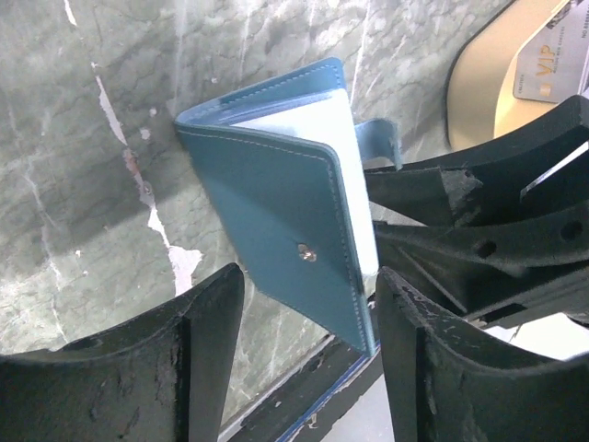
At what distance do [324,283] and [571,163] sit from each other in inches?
4.82

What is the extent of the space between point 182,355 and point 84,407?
0.03 meters

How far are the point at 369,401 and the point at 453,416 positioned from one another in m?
0.38

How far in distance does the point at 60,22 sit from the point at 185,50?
0.136 feet

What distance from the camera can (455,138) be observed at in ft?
1.00

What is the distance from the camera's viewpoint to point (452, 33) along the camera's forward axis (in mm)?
269

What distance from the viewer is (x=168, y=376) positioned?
0.08m

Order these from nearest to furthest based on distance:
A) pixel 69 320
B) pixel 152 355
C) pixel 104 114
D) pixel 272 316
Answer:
1. pixel 152 355
2. pixel 104 114
3. pixel 69 320
4. pixel 272 316

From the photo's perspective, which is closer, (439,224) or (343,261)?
(343,261)

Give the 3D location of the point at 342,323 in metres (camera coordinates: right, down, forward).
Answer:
(0.021, 0.044, 0.170)

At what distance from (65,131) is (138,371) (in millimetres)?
104

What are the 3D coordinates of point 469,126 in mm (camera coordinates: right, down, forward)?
(130, -70, 285)

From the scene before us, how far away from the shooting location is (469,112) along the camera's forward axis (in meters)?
0.28

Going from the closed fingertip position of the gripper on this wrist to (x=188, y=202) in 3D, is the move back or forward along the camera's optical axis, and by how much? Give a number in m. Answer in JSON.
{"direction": "forward", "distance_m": 0.032}

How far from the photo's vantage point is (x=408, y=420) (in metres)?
0.09

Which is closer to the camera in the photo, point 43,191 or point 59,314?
point 43,191

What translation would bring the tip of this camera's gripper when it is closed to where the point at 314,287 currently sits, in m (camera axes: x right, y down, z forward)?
(0.003, 0.010, 0.021)

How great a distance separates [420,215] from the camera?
8.91 inches

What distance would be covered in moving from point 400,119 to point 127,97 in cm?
17.9

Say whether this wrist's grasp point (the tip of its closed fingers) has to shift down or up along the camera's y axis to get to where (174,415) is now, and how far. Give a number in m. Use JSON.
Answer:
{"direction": "down", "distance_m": 0.022}

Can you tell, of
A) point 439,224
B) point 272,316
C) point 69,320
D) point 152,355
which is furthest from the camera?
point 272,316

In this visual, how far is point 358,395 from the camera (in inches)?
14.88

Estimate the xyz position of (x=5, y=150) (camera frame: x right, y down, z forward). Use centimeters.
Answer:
(-9.0, -2.2, 13.1)

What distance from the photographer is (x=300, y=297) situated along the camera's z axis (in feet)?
0.61

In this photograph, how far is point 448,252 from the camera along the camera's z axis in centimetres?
16.8

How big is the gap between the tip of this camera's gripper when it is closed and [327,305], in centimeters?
2.9

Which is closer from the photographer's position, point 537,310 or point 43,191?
point 43,191
